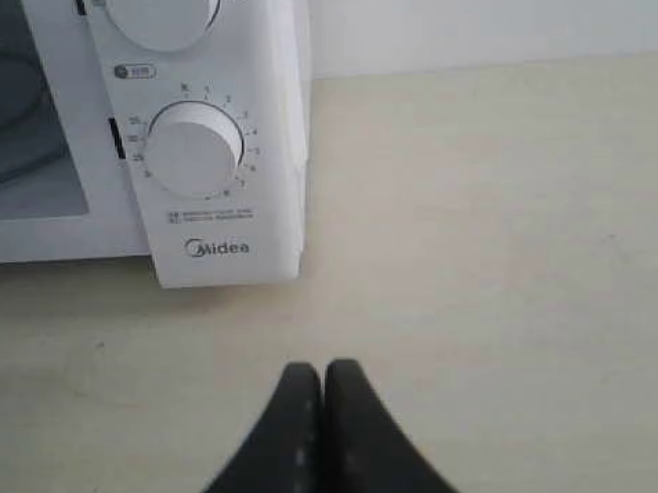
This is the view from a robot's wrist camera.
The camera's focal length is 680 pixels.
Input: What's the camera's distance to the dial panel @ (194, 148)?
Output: 31.7 centimetres
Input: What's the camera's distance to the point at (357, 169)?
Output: 51.8 centimetres
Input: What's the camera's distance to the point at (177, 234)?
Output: 36.4 centimetres
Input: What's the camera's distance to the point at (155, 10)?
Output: 27.6 centimetres
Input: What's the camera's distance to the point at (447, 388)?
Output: 33.8 centimetres
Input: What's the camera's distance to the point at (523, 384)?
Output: 33.7 centimetres
